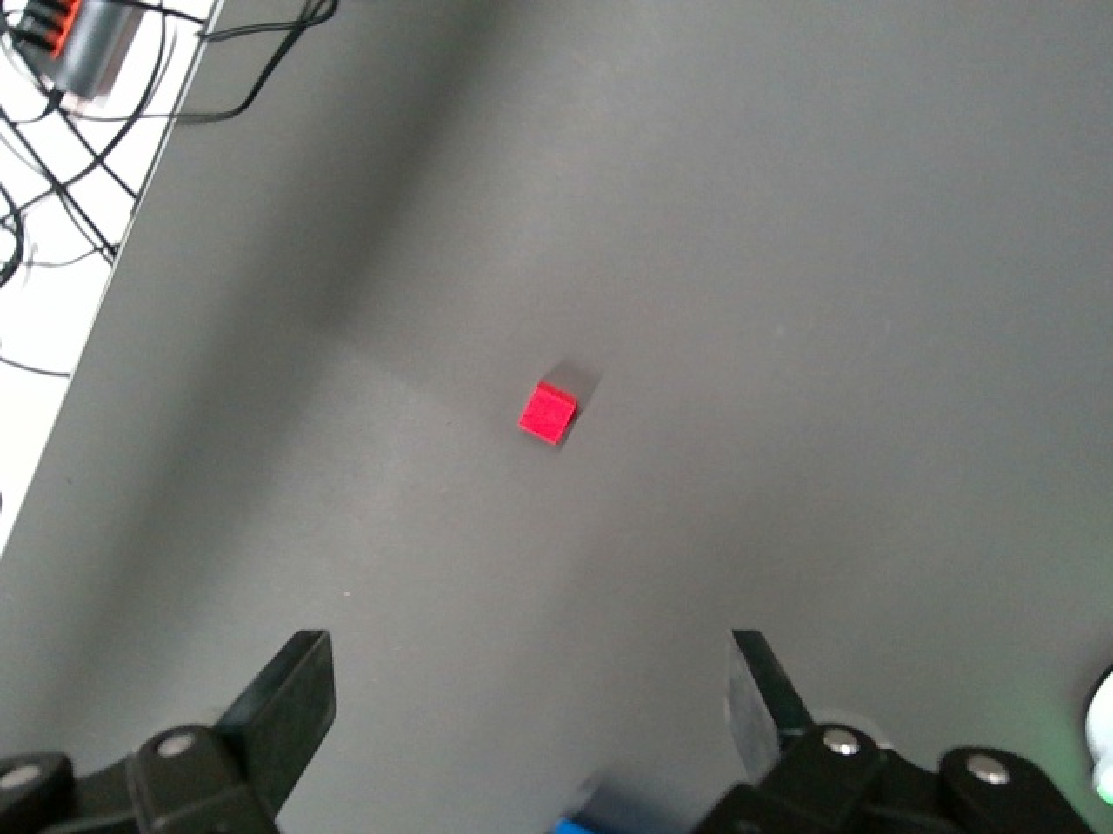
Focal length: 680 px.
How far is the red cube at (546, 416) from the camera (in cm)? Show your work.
Real size ≈ 4.1 cm
Endpoints: (537, 434), (560, 389)
Size in pixels = sqrt((560 - 537)^2 + (434 - 389)^2) = 51 px
Depth = focal length * real size / size in pixels = 680 * 4.1 / 51 = 54.7 cm
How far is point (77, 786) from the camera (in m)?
0.105
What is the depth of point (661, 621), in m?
0.617
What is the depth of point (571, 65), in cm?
51.5
